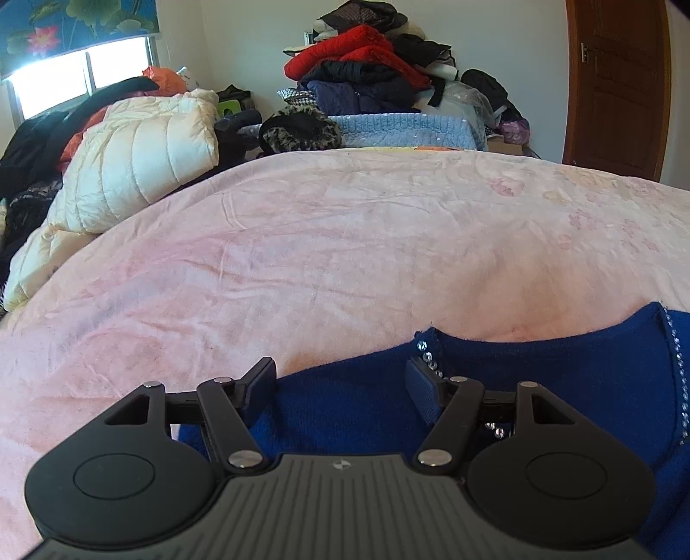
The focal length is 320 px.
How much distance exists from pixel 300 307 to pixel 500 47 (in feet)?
7.049

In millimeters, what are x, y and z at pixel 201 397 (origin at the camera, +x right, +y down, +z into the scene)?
(-42, 33, 86)

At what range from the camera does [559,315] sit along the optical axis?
0.173 m

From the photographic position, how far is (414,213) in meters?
0.282

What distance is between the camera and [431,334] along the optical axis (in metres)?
0.161

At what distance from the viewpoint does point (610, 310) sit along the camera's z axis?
16.7cm

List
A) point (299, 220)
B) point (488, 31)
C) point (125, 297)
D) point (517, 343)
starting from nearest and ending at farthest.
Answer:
point (517, 343), point (125, 297), point (299, 220), point (488, 31)

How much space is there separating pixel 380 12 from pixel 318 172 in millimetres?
1473

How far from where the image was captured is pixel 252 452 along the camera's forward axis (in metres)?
0.062

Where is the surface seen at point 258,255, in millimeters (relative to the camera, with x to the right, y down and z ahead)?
(-65, -25, 250)

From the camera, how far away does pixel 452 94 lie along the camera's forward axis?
4.468ft

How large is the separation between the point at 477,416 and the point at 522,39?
7.394 ft

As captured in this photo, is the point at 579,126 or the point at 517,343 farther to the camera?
the point at 579,126

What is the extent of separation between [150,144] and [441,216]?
0.411 m

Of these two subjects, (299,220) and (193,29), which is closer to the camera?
(299,220)

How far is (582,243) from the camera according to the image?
0.228 metres

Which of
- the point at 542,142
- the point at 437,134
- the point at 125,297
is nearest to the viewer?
the point at 125,297

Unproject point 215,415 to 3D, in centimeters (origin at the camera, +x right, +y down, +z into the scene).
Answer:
(-3.4, 3.4, 7.7)

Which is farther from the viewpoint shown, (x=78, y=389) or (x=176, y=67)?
(x=176, y=67)

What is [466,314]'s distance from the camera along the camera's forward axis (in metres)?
0.184

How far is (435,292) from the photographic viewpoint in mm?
201

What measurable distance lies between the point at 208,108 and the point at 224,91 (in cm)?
210.8

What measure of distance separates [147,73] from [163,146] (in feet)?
1.588
